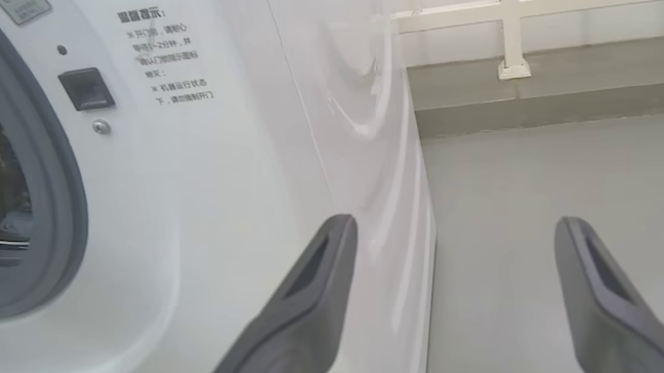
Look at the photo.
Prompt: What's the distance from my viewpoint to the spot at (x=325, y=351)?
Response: 86 mm from the camera.

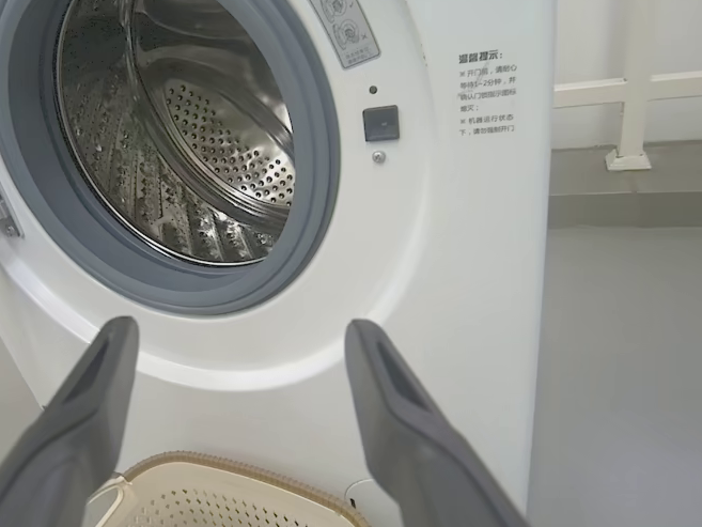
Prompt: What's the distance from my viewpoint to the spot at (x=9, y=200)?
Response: 458 mm from the camera.

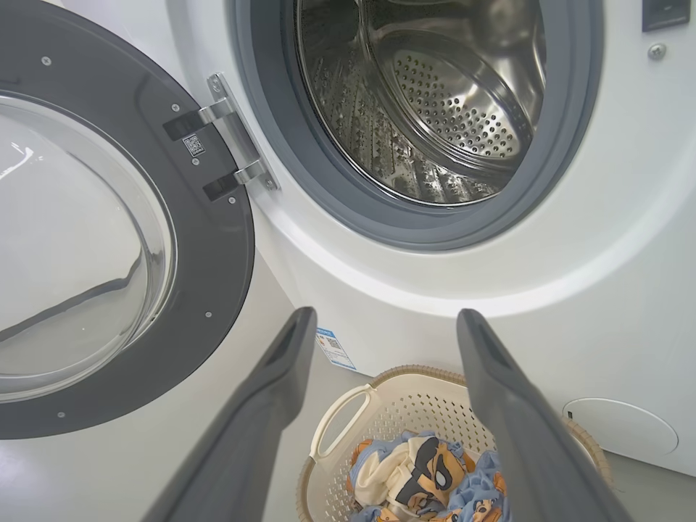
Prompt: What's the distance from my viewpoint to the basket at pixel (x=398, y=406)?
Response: 464 mm from the camera.

